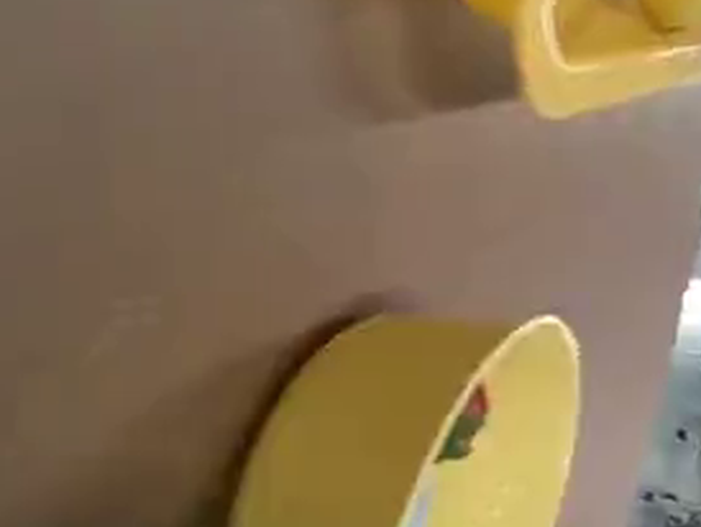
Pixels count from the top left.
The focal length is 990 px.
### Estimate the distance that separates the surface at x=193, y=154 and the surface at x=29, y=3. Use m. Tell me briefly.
Best guess: 0.043 m.

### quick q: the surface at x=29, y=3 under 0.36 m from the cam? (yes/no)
yes

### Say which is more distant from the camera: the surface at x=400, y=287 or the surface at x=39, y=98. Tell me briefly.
The surface at x=400, y=287, I'd say.

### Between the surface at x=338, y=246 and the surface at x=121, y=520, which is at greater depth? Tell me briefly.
Farther: the surface at x=338, y=246

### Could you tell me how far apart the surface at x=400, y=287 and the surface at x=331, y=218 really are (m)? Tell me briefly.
About 0.044 m apart.

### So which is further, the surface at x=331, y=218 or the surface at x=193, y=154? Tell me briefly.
Looks like the surface at x=331, y=218.

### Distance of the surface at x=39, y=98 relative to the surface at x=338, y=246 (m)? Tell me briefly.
Looks like 0.093 m.

